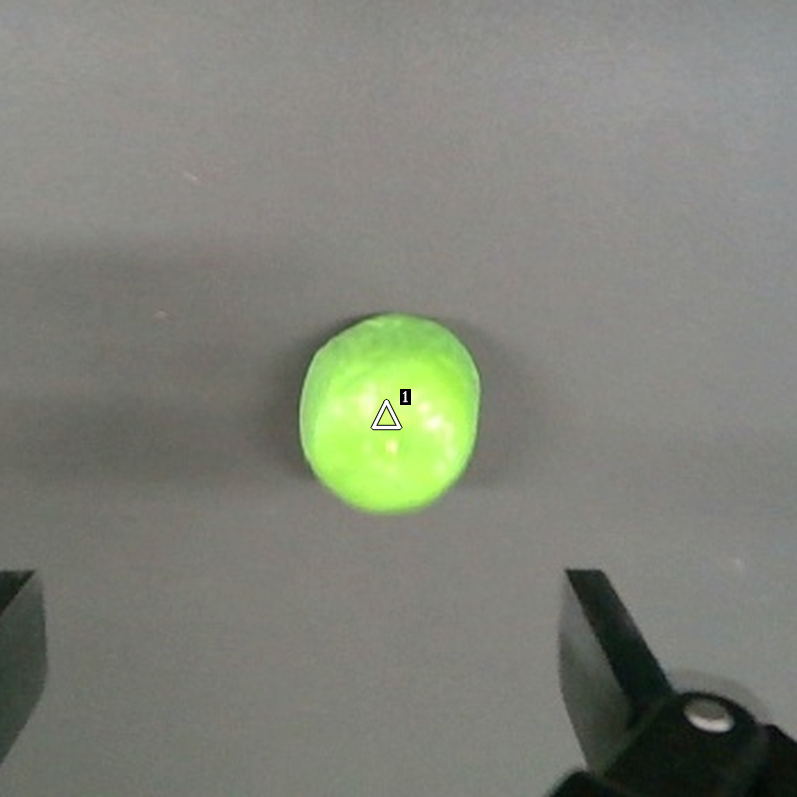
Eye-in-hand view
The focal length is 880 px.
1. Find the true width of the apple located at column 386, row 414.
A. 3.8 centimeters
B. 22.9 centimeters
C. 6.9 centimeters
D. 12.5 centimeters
C. 6.9 centimeters
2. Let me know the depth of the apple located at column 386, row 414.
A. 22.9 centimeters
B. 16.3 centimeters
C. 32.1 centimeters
C. 32.1 centimeters
